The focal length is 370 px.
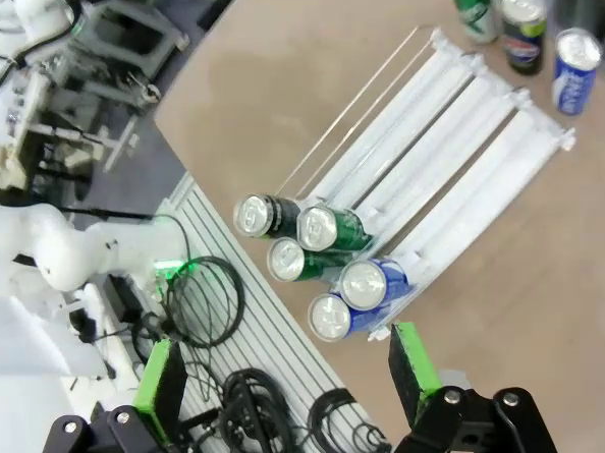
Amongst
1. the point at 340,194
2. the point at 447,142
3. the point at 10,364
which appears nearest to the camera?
the point at 447,142

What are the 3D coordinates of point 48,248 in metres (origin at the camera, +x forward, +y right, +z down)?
(0.591, -0.485, 0.038)

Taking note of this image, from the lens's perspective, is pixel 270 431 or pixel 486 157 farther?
pixel 270 431

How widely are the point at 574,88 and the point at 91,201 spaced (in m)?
3.084

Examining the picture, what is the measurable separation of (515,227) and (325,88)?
1.183ft

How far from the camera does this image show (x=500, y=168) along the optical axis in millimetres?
422

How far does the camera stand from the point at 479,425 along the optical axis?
0.271 ft

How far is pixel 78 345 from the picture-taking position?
86.1 centimetres

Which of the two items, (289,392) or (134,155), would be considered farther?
(134,155)

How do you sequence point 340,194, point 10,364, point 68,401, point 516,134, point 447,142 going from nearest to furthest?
point 516,134 < point 447,142 < point 340,194 < point 10,364 < point 68,401

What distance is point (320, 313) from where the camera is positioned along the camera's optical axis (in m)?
0.394

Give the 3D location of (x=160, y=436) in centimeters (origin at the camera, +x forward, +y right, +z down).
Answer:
(9.3, -4.3, 6.3)

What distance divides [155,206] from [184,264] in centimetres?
142.1

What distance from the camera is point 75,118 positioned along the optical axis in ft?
8.385

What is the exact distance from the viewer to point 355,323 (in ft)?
1.265

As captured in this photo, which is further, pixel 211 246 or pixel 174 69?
pixel 174 69

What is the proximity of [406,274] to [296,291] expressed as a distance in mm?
191

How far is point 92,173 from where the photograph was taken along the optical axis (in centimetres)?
268.9

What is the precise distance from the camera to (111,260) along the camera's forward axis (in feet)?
2.407

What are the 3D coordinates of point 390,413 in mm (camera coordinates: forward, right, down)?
(480, 128, 271)

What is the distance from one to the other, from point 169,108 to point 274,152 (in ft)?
1.137

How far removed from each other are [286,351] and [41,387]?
1.194 m

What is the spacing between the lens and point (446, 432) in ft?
0.255
